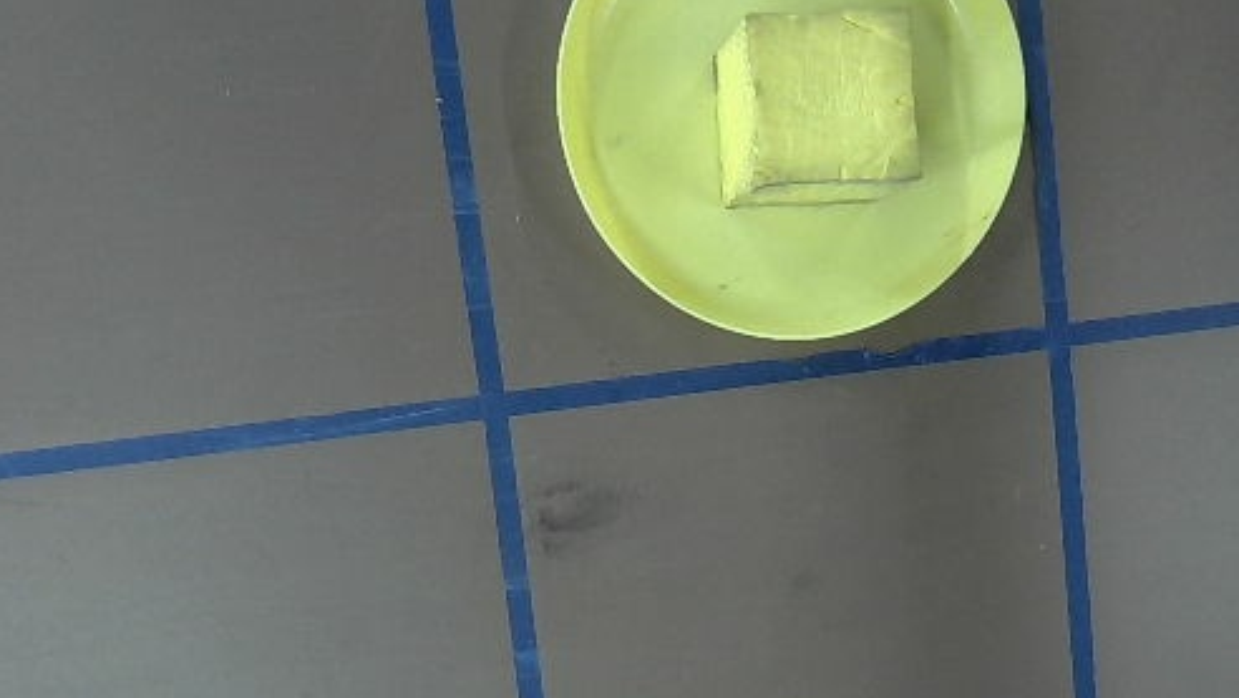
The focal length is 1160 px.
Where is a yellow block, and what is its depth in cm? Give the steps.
Location: (814, 109)
Opposite edges: (715, 112), (912, 103)
Apparent size = √((912 − 715)² + (112 − 103)²) = 197 px
Real size ≈ 7.4 cm
Distance from the camera = focal length × real size / apparent size = 1160 × 7.4 / 197 = 43.6 cm
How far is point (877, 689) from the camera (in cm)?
49.7
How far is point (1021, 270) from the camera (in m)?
0.485
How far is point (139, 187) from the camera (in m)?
0.442
